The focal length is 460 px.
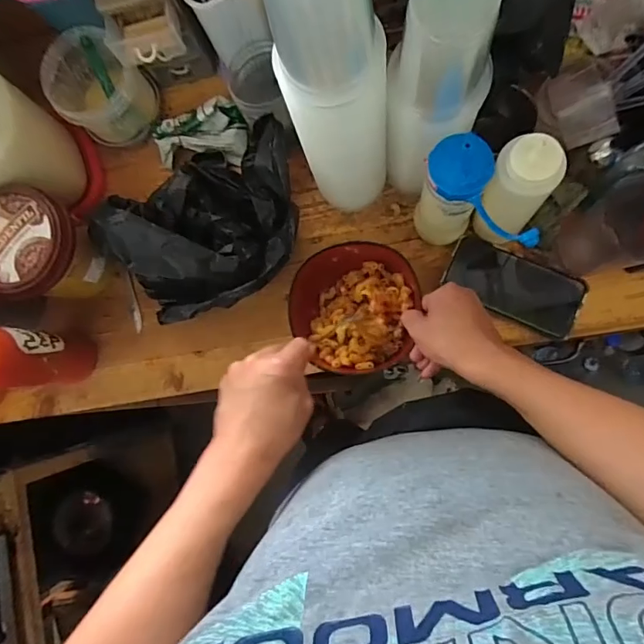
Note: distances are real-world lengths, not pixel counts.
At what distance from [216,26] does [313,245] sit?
0.891 feet

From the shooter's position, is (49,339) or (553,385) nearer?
(553,385)

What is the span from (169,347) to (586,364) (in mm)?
902

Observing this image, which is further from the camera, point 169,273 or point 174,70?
point 174,70

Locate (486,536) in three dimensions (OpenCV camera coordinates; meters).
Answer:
(0.092, 0.119, 0.255)

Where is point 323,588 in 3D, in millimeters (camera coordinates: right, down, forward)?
(1, 135, 233)

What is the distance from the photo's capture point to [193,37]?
1.889ft

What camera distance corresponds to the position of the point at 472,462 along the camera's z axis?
0.316m

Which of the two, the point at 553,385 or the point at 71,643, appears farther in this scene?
the point at 553,385

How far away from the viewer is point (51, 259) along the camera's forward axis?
0.525m

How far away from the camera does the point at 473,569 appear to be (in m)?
0.238

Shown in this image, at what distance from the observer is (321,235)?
0.615m

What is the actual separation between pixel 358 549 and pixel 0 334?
445 mm

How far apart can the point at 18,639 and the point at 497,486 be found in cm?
85.1

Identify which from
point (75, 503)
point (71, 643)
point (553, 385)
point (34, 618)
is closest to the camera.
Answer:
point (71, 643)

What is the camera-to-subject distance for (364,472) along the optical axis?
336 millimetres

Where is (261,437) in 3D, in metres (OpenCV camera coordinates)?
(-0.050, 0.096, 0.381)

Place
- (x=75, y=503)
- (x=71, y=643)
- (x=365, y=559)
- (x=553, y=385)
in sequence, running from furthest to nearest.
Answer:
(x=75, y=503) > (x=553, y=385) > (x=71, y=643) > (x=365, y=559)

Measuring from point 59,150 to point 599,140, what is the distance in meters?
0.652

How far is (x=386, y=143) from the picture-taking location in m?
0.516

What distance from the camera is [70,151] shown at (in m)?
0.629

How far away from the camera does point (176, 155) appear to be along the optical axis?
2.060ft

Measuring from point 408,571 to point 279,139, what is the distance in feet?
1.399
